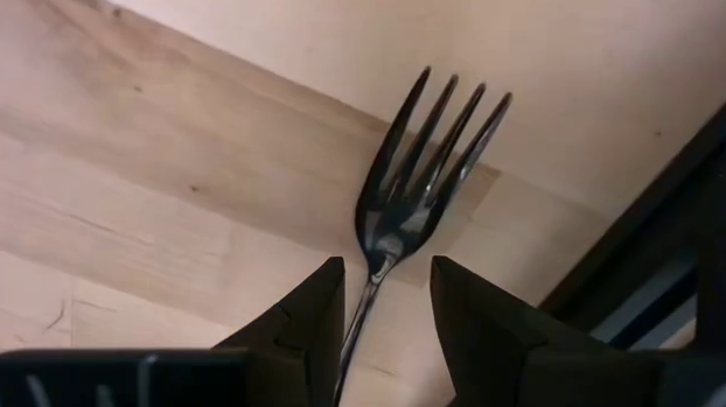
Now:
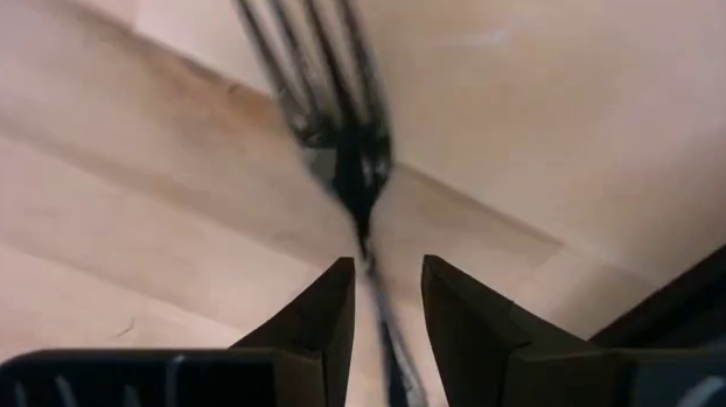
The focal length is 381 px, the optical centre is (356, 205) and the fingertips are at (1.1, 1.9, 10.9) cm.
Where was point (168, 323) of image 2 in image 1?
[98, 305]
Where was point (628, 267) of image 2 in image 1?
[577, 195]
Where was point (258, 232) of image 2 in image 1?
[171, 185]
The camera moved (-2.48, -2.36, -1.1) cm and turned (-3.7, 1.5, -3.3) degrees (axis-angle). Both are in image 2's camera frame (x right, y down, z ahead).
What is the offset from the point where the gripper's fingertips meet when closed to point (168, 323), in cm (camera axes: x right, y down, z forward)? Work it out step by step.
In image 1: (98, 305)
Lens distortion: small
Corrected for the turn = (98, 305) rotated by (3.7, -1.5, 3.3) degrees = (82, 265)
Disparity in x = 82 - 168 = -86 px
Pixels from centre = 82 - 356 = -274 px
Depth = (focal length * move right - pixels from centre * move ahead) / disparity = (381 * (-2.48) - (-274) * (-1.1)) / (-86) = (-944.88 - 301.4) / (-86) = -1246.28 / (-86) = 14.5 cm
Right of the camera = (x - centre x) * depth / focal length = (168 - 356) * 14.5 / 381 = -7.2 cm
Down from the camera = (y - centre y) * depth / focal length = (323 - 205) * 14.5 / 381 = 4.5 cm
Offset = (right, down, depth) - fingertips = (-7.2, 4.5, 14.5) - (1.1, 1.9, 10.9) = (-8.3, 2.6, 3.6) cm
If I closed now, would that point be between the fingertips? no
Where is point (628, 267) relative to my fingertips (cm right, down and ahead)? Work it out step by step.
In image 1: (577, 195)
Lens distortion: small
Corrected for the turn = (577, 195) rotated by (3.7, -1.5, 3.3) degrees = (565, 183)
Disparity in y = 183 - 267 = -84 px
Pixels from centre = 183 - 205 = -22 px
Depth = (focal length * move down - pixels from centre * move ahead) / disparity = (381 * (-2.36) - (-22) * (-1.1)) / (-84) = (-899.16 - 24.2) / (-84) = -923.36 / (-84) = 11.0 cm
Right of the camera = (x - centre x) * depth / focal length = (628 - 356) * 11.0 / 381 = 7.9 cm
Down from the camera = (y - centre y) * depth / focal length = (267 - 205) * 11.0 / 381 = 1.8 cm
Offset = (right, down, depth) - fingertips = (7.9, 1.8, 11.0) - (1.1, 1.9, 10.9) = (6.8, -0.1, 0.1) cm
If I closed now, would that point be between the fingertips? no
